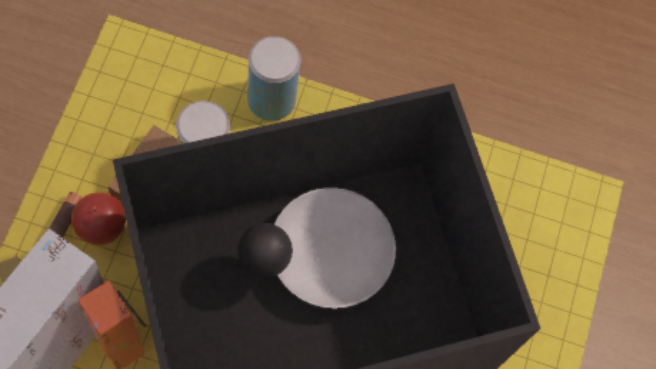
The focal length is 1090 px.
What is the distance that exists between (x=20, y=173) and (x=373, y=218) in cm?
108.9

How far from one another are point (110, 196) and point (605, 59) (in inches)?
56.60

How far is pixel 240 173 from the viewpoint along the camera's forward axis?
4.334ft

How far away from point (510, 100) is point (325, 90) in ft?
3.238

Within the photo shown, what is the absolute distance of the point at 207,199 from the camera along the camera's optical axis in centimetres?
137.1

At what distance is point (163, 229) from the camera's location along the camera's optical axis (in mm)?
1402

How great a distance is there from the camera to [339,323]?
4.513 ft

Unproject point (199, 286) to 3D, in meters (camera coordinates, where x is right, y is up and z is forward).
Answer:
(-0.163, -0.129, 1.378)

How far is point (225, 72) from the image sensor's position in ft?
4.904

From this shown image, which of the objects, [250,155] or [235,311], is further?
[235,311]

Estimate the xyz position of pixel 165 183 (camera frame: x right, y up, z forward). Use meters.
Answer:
(-0.192, 0.001, 1.284)

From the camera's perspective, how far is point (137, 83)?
4.849 feet

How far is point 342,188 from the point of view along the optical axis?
1443 millimetres

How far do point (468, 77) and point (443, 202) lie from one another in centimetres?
105.7

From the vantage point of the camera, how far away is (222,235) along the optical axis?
4.612ft

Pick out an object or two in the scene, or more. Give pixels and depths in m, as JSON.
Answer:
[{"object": "box", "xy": [36, 321], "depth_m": 1.138}, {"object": "bowl", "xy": [336, 248], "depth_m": 1.408}]
